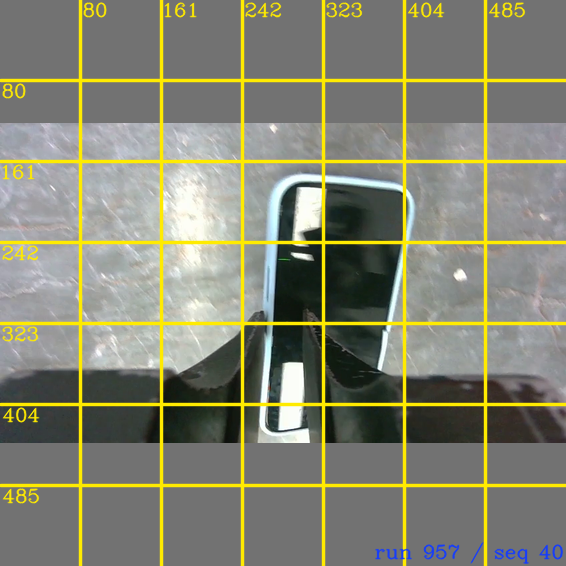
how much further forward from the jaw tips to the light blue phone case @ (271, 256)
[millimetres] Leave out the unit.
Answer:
30
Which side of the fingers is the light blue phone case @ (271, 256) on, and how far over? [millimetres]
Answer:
left: 7
